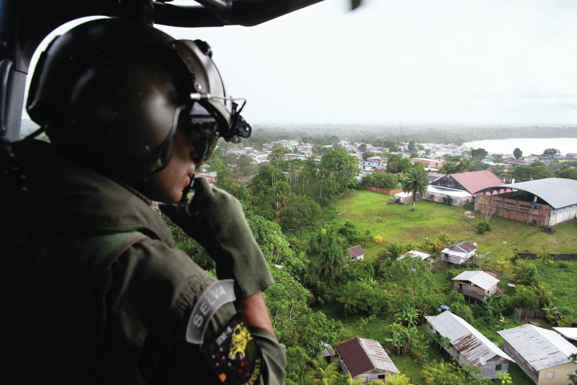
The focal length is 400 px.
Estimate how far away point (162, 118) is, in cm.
60.5
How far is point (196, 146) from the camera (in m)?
0.673
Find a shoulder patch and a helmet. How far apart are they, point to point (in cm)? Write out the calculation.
Shoulder patch: pixel (208, 309), depth ≈ 52.1 cm
Helmet: pixel (130, 96), depth ≈ 58.3 cm
Gap in the image plane ≈ 31.9 cm
Depth gap = 58.3 - 52.1 = 6.2 cm
Total distance = √(gap in the image plane² + depth gap²) = √(31.9² + 6.2²) = 32.5 cm
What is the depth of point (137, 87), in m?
0.587
